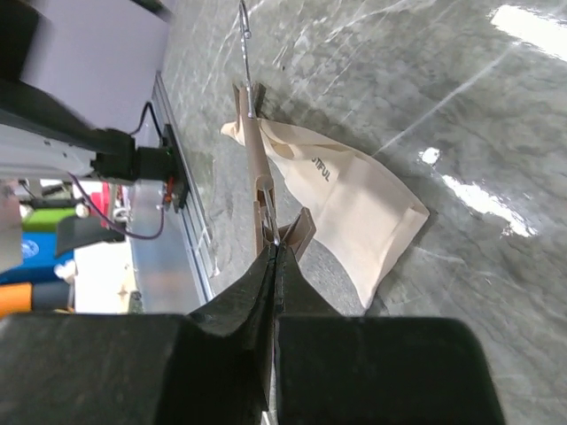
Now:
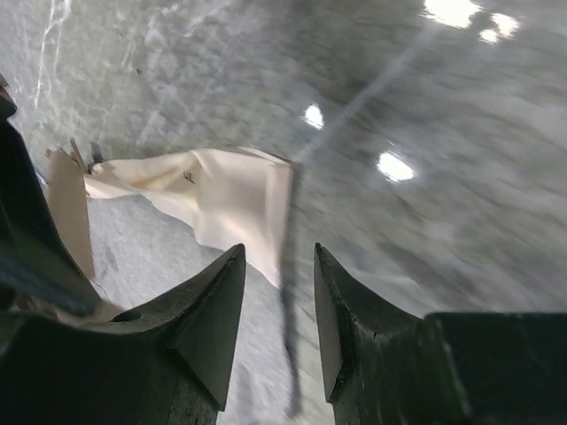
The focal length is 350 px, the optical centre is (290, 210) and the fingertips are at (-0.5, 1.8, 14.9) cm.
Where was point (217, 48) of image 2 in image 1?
[347, 51]
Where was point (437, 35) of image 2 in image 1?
[526, 44]
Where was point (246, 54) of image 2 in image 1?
[368, 57]
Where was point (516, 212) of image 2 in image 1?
out of view
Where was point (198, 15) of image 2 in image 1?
[338, 26]
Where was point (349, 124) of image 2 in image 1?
[437, 116]
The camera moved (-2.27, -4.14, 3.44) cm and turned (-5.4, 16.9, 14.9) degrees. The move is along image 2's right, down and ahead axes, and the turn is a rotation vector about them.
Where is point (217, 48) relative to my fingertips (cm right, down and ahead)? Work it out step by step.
Match in image 1: (347, 51)
Lens distortion: small
Without the rotation = (347, 51) rotated by (5.4, -16.9, -14.9) degrees = (194, 11)
Disparity in y = 11 − 48 = -37 px
Pixels from centre = 11 − 210 = -199 px
Depth = (focal length × move down − pixels from centre × move ahead) / disparity = (350 × (-4.14) − (-199) × 3.44) / (-37) = (-1449 − (-684.56)) / (-37) = -764.44 / (-37) = 20.7 cm
Right of the camera = (x − centre x) × depth / focal length = (217 − 290) × 20.7 / 350 = -4.3 cm
Down from the camera = (y − centre y) × depth / focal length = (48 − 210) × 20.7 / 350 = -9.6 cm
Offset = (right, down, depth) − fingertips = (-4.3, -9.6, 20.7) − (-0.5, 1.8, 14.9) = (-3.8, -11.4, 5.8) cm
Between the fingers? no
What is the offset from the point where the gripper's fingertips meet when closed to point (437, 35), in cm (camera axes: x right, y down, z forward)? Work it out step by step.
Match in image 1: (526, 44)
Lens distortion: small
Without the rotation = (526, 44) rotated by (5.4, -16.9, -14.9) degrees = (358, -14)
Disparity in x = 358 − 437 = -79 px
Pixels from centre = 358 − 290 = 68 px
Depth = (focal length × move right − pixels from centre × move ahead) / disparity = (350 × (-2.27) − 68 × 3.44) / (-79) = (-794.5 − 233.92) / (-79) = -1028.42 / (-79) = 13.0 cm
Right of the camera = (x − centre x) × depth / focal length = (437 − 290) × 13.0 / 350 = 5.5 cm
Down from the camera = (y − centre y) × depth / focal length = (35 − 210) × 13.0 / 350 = -6.5 cm
Offset = (right, down, depth) − fingertips = (5.5, -6.5, 13.0) − (-0.5, 1.8, 14.9) = (6.0, -8.3, -1.9) cm
Between the fingers? no
